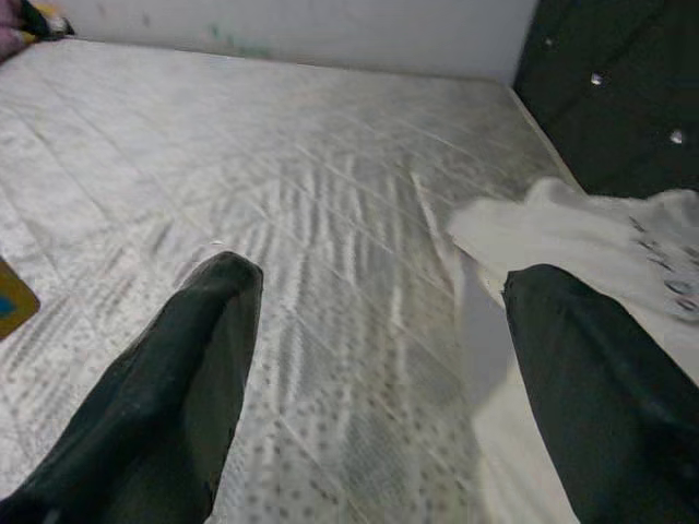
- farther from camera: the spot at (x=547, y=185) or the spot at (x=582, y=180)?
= spot at (x=582, y=180)
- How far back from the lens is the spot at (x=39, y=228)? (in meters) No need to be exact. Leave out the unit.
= 0.64
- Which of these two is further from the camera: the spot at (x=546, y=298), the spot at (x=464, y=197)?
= spot at (x=464, y=197)
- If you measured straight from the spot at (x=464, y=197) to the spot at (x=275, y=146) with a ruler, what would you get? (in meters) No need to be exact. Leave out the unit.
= 0.38
